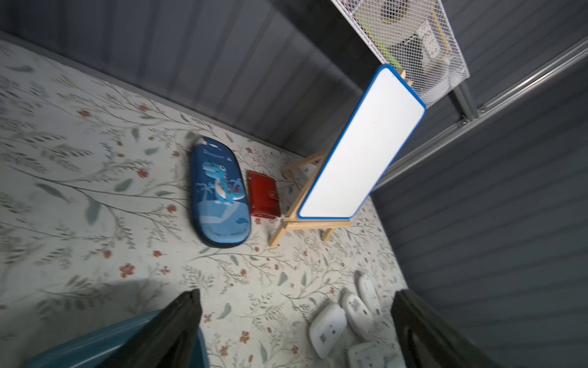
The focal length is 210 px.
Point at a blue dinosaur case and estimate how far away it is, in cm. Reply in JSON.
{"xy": [221, 220], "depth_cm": 36.7}
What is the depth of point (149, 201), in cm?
33.7
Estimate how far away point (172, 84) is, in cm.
46.2
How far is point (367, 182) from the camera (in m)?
0.492
